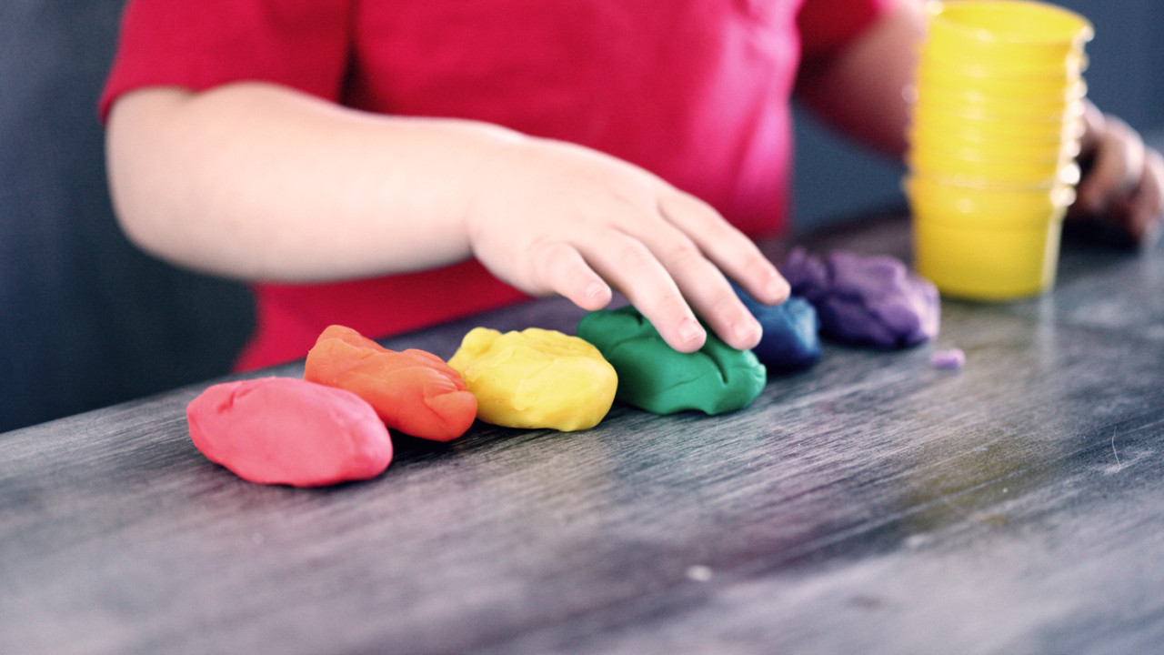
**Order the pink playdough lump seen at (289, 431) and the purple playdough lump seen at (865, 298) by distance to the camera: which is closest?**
pink playdough lump

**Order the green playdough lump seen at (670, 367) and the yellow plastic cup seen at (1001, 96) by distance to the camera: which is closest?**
green playdough lump

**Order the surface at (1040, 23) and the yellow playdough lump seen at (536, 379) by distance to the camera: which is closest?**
yellow playdough lump seen at (536, 379)

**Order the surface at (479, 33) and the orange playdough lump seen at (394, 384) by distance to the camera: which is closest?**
orange playdough lump seen at (394, 384)

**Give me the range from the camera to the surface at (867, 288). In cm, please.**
56.0

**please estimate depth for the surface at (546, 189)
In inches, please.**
20.9

